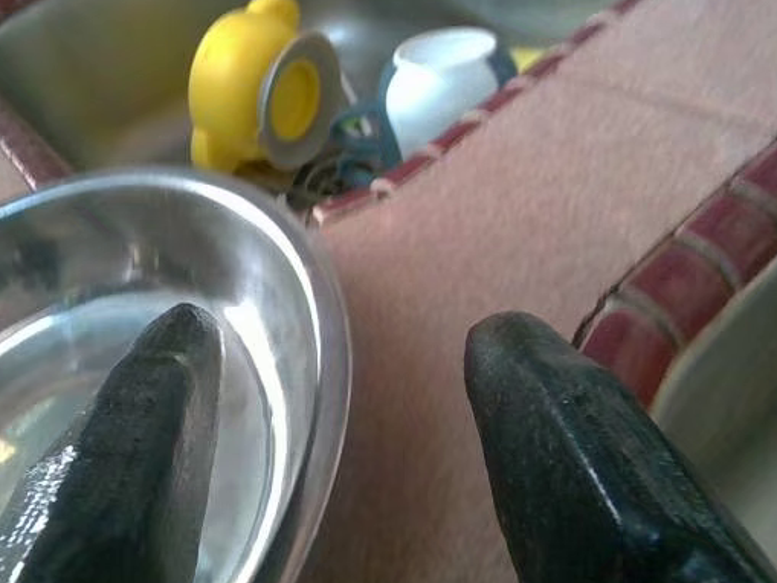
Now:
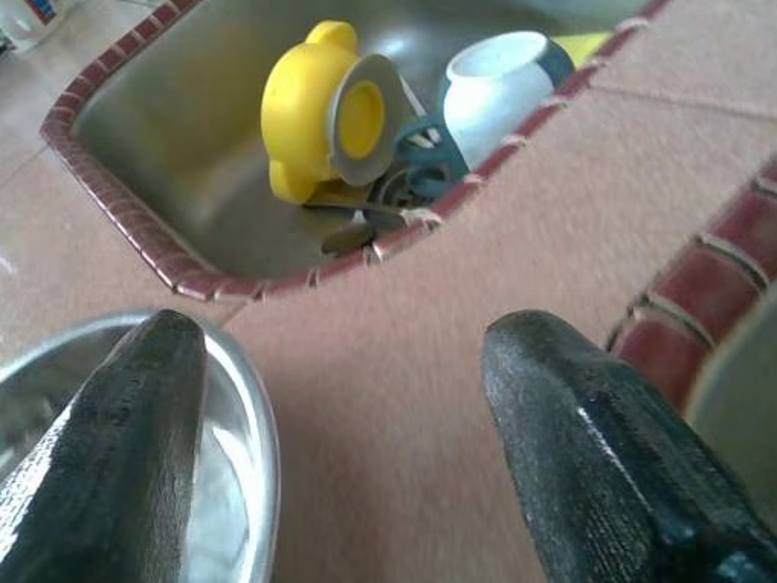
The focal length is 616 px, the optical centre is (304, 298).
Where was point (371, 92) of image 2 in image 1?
[308, 73]
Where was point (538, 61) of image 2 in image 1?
[486, 59]
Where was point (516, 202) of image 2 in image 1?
[477, 177]
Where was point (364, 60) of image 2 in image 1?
[304, 37]
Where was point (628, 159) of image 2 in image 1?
[598, 146]
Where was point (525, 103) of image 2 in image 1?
[468, 100]
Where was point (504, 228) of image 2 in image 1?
[463, 202]
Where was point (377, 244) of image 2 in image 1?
[318, 209]
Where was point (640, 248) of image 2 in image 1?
[611, 236]
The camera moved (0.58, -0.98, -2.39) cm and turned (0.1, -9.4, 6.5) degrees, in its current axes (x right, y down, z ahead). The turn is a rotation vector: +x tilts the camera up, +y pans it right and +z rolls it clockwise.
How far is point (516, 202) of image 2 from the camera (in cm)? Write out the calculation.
Same point in image 1: (477, 177)
Lens distortion: small
With the camera's turn undone = (477, 177) rotated by (-0.1, 9.4, -6.5) degrees = (576, 145)
Shift in x = 576 − 516 = 60 px
Pixels from centre = 576 − 304 = 272 px
Depth = (focal length × move right − pixels from centre × move ahead) / shift = (616 × 0.58 − 272 × (-2.39)) / 60 = (357.28 − (-650.08)) / 60 = 1007.36 / 60 = 16.8 cm
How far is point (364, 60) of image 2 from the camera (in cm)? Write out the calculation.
Same point in image 1: (304, 37)
Lens distortion: small
With the camera's turn undone = (304, 37) rotated by (-0.1, 9.4, -6.5) degrees = (376, 32)
Shift in y = 32 − 60 = -28 px
Pixels from centre = 32 − 298 = -266 px
Depth = (focal length × move down − pixels from centre × move ahead) / shift = (616 × (-0.98) − (-266) × (-2.39)) / (-28) = (-603.68 − 635.74) / (-28) = -1239.42 / (-28) = 44.3 cm
